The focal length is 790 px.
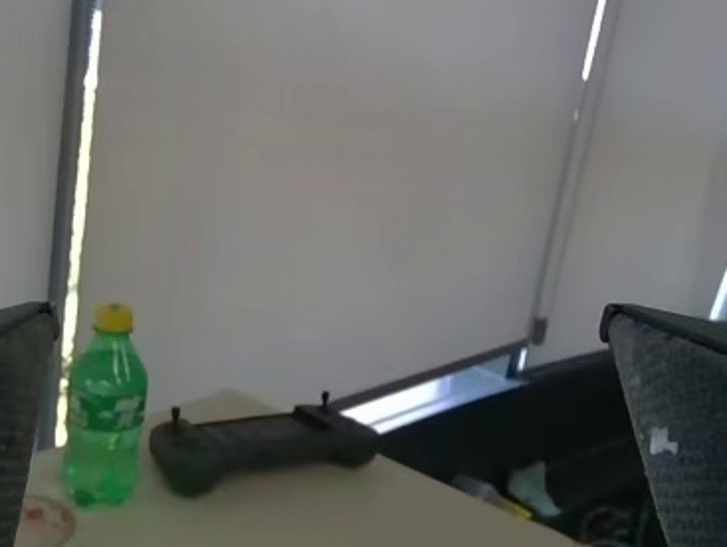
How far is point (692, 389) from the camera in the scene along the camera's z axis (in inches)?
3.48

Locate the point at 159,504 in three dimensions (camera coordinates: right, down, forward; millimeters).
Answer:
(-177, 201, 663)

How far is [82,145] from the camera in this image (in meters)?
0.875

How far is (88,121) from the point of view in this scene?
871mm

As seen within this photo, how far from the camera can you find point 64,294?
0.900 metres

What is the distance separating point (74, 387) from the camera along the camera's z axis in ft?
2.029

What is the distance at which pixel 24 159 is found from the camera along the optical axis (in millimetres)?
790

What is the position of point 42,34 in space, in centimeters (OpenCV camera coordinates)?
(-33.1, -24.9, 77.1)

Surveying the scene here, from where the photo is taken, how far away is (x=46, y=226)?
82.8cm

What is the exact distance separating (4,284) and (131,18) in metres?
0.337

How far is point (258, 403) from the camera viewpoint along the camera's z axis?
34.73 inches

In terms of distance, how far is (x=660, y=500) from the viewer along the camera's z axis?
0.313ft

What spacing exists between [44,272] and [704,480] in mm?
849

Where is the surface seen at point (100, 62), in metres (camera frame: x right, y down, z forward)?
(-0.300, -0.242, 0.860)
